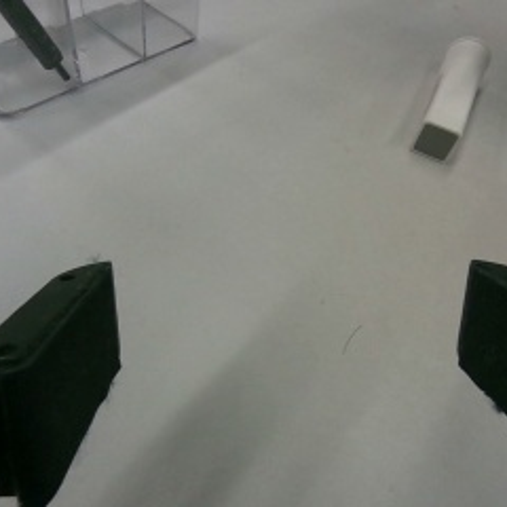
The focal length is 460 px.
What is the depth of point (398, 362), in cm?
16.5
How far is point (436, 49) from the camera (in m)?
0.308
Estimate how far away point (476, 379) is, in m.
0.093
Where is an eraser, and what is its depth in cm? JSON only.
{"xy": [453, 96], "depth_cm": 23.7}
